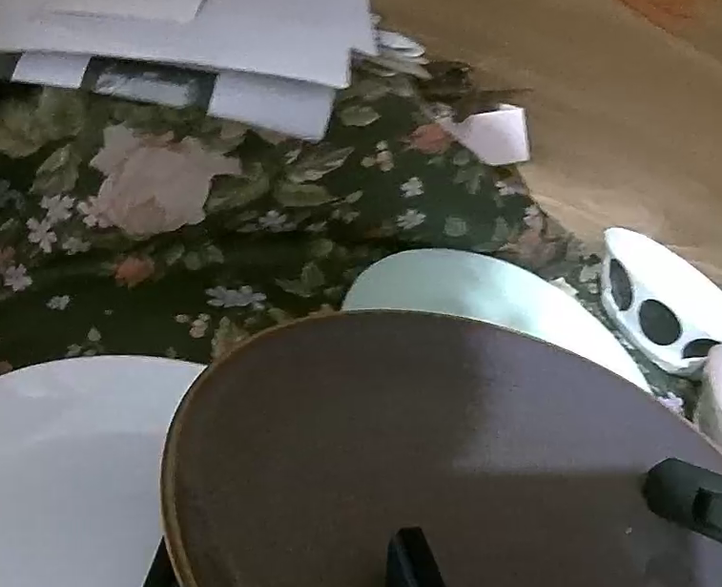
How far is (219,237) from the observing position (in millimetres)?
274

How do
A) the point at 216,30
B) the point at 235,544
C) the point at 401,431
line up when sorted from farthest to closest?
the point at 216,30
the point at 401,431
the point at 235,544

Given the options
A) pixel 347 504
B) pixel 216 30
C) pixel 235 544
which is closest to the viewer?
pixel 235 544

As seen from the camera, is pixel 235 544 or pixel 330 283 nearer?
pixel 235 544

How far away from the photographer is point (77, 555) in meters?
0.149

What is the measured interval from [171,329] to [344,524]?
0.138 metres

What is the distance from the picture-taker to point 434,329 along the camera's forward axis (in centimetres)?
19.7

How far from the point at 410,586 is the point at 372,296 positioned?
195mm

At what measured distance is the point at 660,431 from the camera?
190 millimetres

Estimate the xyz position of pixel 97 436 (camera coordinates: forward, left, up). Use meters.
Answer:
(0.177, 0.088, -0.046)

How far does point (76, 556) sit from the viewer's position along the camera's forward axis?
14.8 cm

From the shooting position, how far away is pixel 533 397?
0.624 ft

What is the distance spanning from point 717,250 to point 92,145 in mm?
504

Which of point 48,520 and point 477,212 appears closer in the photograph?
point 48,520

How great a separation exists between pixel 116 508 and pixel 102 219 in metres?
0.125

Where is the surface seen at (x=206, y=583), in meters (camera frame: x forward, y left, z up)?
(0.092, 0.027, -0.051)

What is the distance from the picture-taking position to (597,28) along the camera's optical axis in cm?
35.2

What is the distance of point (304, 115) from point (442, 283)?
0.156m

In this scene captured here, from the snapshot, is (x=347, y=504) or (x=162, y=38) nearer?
(x=347, y=504)

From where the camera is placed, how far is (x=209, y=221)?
0.255 meters

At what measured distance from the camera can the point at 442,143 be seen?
0.910 ft

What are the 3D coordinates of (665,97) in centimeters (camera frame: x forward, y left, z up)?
(38.3, -23.0, 15.5)

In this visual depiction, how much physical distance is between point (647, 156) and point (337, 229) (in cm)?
27.8
